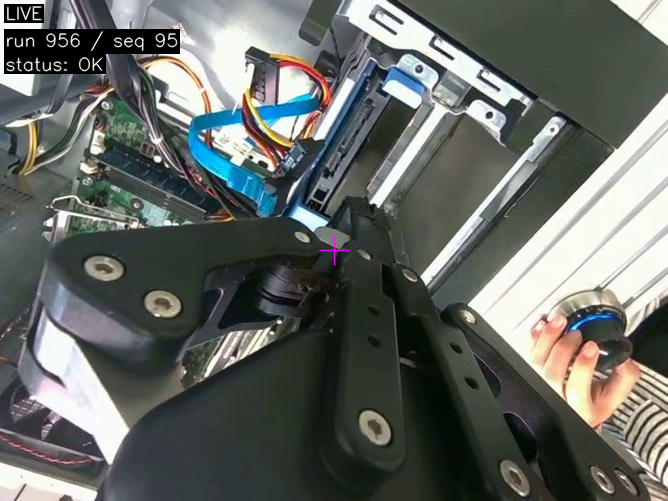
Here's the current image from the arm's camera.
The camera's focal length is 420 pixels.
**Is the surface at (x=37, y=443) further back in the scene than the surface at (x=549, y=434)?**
Yes.

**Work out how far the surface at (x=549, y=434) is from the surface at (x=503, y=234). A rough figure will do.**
Approximately 11 centimetres.

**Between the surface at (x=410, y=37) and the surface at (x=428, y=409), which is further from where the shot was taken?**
The surface at (x=410, y=37).

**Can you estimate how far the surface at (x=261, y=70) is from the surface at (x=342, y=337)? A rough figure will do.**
Approximately 14 centimetres.

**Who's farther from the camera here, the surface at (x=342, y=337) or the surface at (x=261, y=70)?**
The surface at (x=261, y=70).

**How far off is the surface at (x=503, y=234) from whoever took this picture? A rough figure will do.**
Approximately 19 centimetres.

